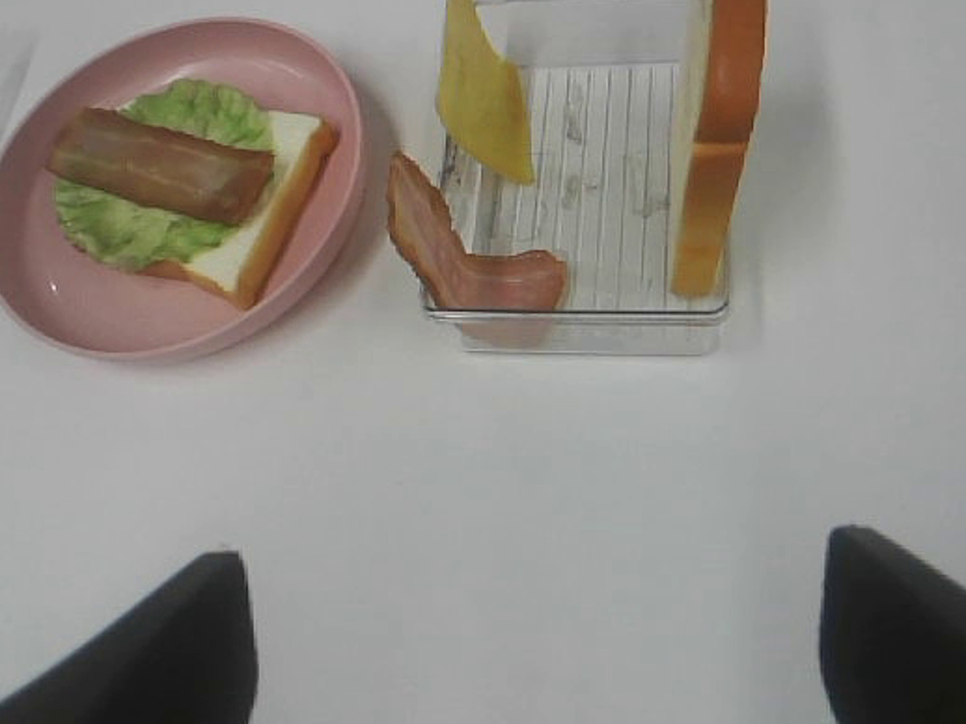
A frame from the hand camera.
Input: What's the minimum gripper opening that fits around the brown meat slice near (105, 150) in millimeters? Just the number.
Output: 43
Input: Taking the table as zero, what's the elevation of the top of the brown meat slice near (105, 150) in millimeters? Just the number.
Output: 36
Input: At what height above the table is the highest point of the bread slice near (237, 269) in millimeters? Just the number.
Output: 26
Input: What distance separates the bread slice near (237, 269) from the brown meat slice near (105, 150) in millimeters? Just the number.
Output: 108
